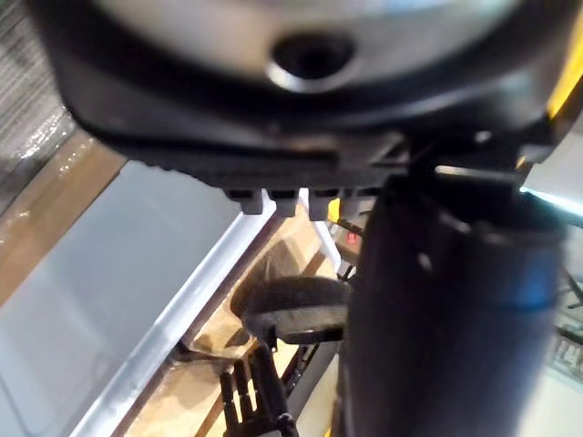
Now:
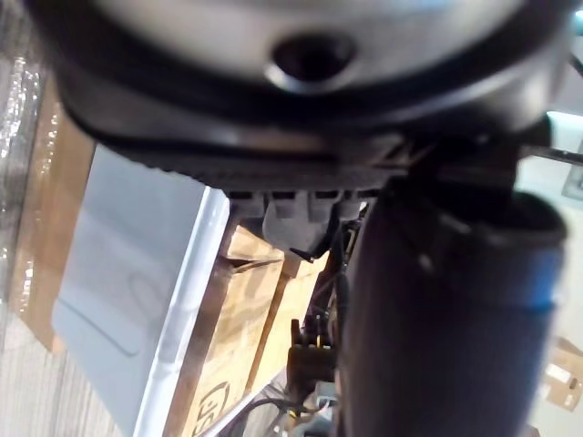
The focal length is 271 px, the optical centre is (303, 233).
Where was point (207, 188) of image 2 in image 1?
[197, 273]
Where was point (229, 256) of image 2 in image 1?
[190, 347]
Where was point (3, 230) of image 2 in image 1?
out of view
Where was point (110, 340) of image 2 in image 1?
[15, 406]
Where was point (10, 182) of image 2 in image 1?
out of view
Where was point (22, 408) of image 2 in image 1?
out of view
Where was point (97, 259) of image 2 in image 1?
[44, 307]
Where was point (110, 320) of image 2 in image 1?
[26, 381]
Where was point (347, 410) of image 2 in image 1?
on the gripper
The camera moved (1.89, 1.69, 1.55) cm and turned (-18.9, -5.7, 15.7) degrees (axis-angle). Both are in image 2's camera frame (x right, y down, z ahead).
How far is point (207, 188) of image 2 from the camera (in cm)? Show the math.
Match in image 1: (197, 273)
Lens distortion: small
With the camera's turn undone = (197, 273) rotated by (18.9, 5.7, -15.7) degrees = (230, 207)
Shift in x = 230 − 207 = 23 px
Pixels from centre = 230 − 303 = -73 px
Depth = (focal length × move right − pixels from centre × move ahead) / shift = (271 × 1.89 − (-73) × 1.55) / 23 = (512.19 − (-113.15)) / 23 = 625.34 / 23 = 27.2 cm
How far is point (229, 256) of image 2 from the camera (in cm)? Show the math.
Match in image 1: (190, 347)
Lens distortion: small
With the camera's turn undone = (190, 347) rotated by (18.9, 5.7, -15.7) degrees = (248, 270)
Shift in x = 248 − 229 = 19 px
Pixels from centre = 248 − 303 = -55 px
Depth = (focal length × move right − pixels from centre × move ahead) / shift = (271 × 1.89 − (-55) × 1.55) / 19 = (512.19 − (-85.25)) / 19 = 597.44 / 19 = 31.4 cm
